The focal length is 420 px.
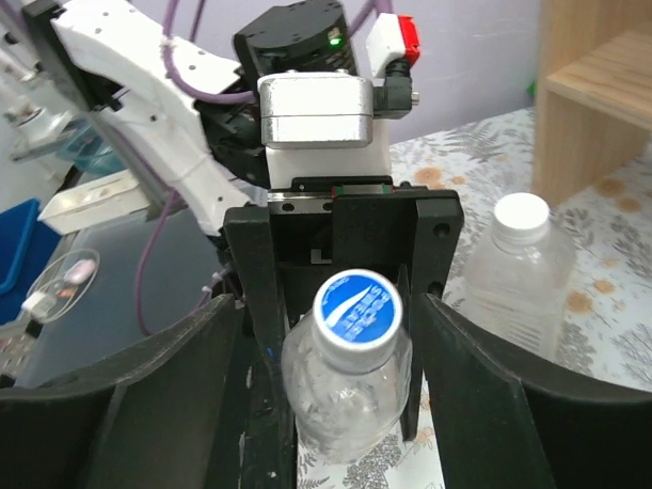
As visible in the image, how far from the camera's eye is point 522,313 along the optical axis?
34.9 centimetres

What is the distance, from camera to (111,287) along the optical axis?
78.7cm

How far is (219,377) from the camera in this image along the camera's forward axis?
0.411 feet

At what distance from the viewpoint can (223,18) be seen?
2.208ft

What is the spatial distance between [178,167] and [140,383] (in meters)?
0.45

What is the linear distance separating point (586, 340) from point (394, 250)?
0.36 meters

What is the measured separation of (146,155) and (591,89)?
48.3 centimetres

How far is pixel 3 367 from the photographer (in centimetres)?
71.8

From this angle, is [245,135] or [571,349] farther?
[571,349]

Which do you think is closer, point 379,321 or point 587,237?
point 379,321

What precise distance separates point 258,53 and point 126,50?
186 mm

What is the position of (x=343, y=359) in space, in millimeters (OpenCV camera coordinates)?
(6, 39, 142)

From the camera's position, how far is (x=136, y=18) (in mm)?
360

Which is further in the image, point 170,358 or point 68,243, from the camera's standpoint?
point 68,243

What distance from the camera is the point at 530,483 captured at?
6.8cm

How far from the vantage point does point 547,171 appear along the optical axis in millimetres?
535

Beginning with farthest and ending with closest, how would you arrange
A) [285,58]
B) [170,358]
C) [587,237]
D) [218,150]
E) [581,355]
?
[587,237] → [581,355] → [218,150] → [285,58] → [170,358]

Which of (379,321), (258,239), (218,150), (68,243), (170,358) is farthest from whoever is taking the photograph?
(68,243)

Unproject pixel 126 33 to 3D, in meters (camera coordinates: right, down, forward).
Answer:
(-0.168, -0.177, 0.352)

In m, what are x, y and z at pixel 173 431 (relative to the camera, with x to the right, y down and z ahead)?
(-0.033, 0.041, 0.091)

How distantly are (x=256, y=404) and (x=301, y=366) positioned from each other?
15.45 inches

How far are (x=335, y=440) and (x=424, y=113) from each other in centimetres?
72.5

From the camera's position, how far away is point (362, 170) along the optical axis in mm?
205
